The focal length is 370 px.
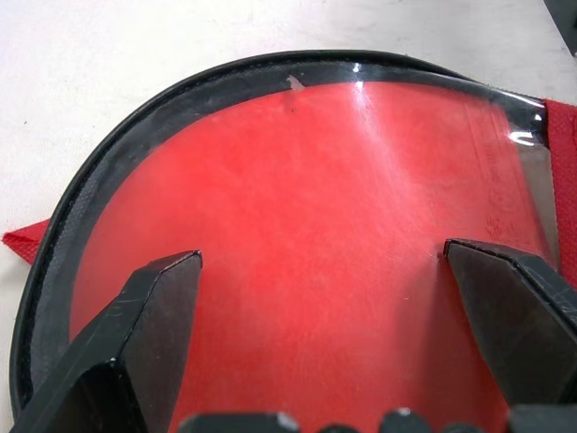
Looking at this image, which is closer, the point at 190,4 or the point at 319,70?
the point at 319,70

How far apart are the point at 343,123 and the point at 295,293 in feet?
0.207

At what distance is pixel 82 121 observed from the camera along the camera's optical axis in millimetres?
158

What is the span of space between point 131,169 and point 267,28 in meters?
0.105

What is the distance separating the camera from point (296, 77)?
136 mm

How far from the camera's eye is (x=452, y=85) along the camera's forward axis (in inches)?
5.19

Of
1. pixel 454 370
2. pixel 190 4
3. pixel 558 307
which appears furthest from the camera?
pixel 190 4

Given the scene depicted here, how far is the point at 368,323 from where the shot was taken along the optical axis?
99mm

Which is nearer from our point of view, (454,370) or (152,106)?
(454,370)

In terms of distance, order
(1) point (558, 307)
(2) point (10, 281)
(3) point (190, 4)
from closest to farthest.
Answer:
1. (1) point (558, 307)
2. (2) point (10, 281)
3. (3) point (190, 4)

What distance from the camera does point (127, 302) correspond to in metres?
0.070

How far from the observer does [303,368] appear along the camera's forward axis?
0.094m

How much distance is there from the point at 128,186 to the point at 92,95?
7.5 centimetres

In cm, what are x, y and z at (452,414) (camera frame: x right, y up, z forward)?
(4.1, -4.9, 9.0)

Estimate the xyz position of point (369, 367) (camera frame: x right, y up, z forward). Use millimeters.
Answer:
(21, -39, 95)

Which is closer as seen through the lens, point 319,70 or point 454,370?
point 454,370

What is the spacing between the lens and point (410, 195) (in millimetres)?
117

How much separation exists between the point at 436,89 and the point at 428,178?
0.121 ft

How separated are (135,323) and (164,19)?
0.175m

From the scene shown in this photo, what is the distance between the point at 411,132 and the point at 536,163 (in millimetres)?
41

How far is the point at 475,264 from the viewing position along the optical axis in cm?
9.1

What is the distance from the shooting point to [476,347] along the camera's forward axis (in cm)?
9.5

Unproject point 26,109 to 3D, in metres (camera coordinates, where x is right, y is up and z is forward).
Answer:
(-0.118, 0.048, 0.164)
